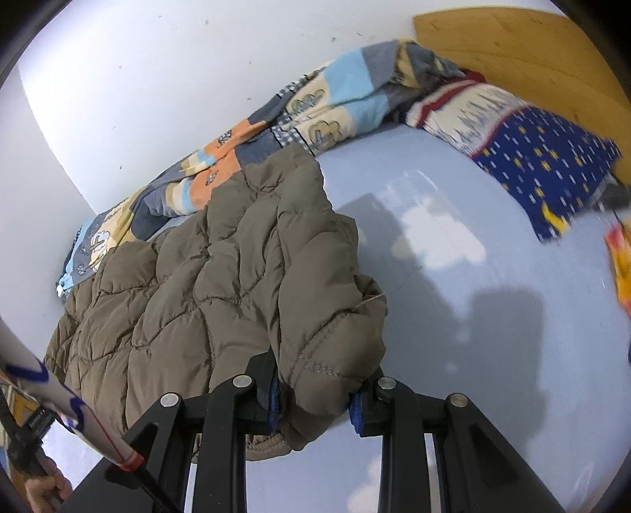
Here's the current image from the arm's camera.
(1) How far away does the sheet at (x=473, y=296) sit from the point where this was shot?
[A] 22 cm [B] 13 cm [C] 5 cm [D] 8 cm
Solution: A
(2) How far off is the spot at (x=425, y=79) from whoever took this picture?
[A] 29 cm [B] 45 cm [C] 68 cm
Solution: B
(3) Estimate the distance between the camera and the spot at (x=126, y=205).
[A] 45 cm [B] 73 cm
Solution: B
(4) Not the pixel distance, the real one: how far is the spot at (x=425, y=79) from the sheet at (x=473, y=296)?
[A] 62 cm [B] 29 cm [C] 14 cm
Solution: A
